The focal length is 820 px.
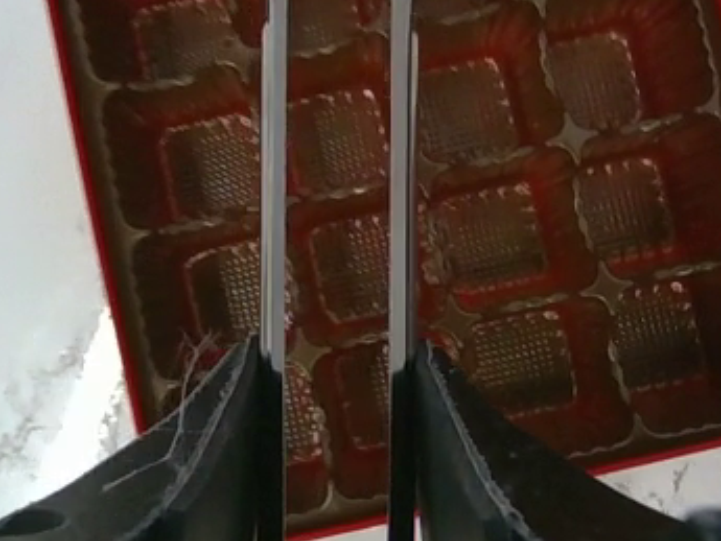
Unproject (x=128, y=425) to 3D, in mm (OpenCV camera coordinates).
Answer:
(-79, 53, 278)

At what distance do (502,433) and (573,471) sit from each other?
1.3 centimetres

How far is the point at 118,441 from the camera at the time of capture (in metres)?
0.278

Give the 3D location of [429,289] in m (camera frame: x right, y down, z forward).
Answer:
(0.022, 0.006, 0.269)

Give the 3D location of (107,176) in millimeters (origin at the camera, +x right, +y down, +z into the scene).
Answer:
(-70, -26, 226)

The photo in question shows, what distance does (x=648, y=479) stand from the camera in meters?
0.275

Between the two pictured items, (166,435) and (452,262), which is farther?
(452,262)

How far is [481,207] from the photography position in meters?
0.269

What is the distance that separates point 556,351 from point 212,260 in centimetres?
11.8

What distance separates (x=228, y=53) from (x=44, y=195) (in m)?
0.095

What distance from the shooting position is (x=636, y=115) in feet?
0.878

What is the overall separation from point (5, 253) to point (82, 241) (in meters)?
0.027

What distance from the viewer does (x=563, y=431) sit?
254mm

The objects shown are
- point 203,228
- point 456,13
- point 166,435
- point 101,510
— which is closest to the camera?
point 101,510

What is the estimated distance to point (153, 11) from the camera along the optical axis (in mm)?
273

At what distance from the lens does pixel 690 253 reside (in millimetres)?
260

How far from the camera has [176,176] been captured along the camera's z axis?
0.896ft

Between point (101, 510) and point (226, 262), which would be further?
point (226, 262)

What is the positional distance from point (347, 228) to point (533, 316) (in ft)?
0.221

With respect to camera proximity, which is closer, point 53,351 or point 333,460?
point 333,460

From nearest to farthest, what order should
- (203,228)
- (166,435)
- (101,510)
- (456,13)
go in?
(101,510) → (166,435) → (456,13) → (203,228)

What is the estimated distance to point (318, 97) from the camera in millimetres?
270

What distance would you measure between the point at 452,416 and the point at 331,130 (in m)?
0.177
